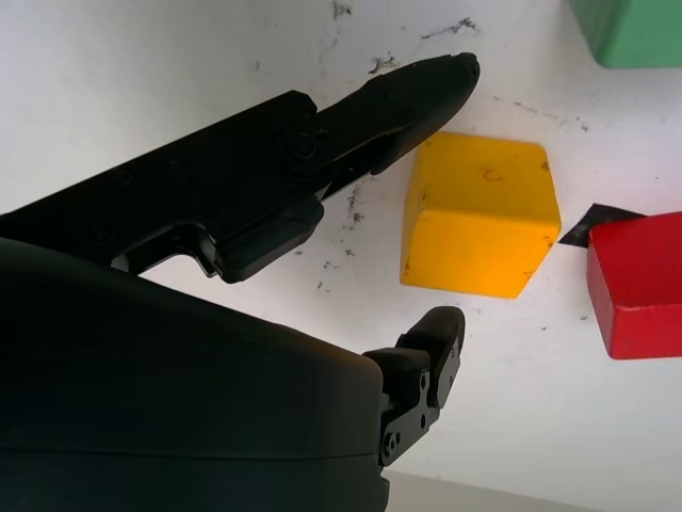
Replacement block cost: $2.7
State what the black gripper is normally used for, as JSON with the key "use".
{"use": "grasping and holding objects"}

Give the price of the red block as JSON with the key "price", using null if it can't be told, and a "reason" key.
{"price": null, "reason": "The photo doesn't show what the block cost."}

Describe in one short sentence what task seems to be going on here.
A robot gripper seems to be reaching for a yellow block, perhaps to pick it up.

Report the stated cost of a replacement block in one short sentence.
A replacement block costs $2.7.

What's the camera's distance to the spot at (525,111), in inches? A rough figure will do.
6

